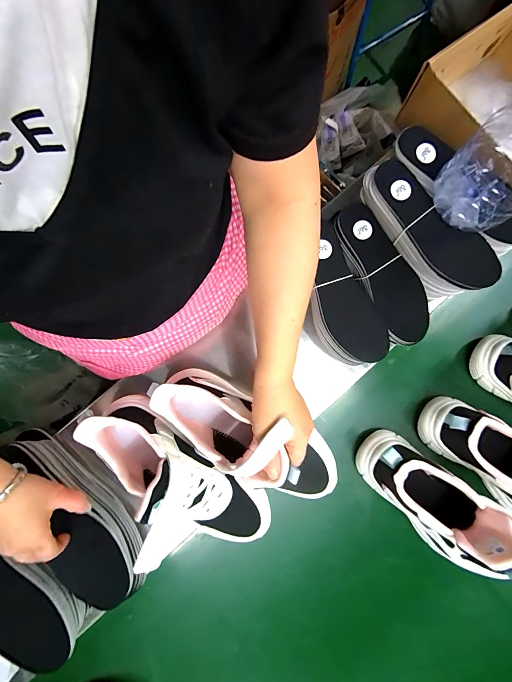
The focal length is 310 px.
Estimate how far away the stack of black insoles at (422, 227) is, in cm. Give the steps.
Opposite edges: (386, 160), (475, 290)
Real span parallel to the image plane ≈ 21.8 cm
Span in the image = sqrt((475 - 386)^2 + (290 - 160)^2) = 158 px
Distance from the camera = focal length * real span / span in the image = 310 * 21.8 / 158 = 42.8 cm
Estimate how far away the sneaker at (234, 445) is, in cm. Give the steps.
Opposite edges: (157, 388), (335, 488)
Real span parallel to the image plane ≈ 25.2 cm
Span in the image = sqrt((335 - 157)^2 + (488 - 388)^2) = 204 px
Distance from the camera = focal length * real span / span in the image = 310 * 25.2 / 204 = 38.3 cm
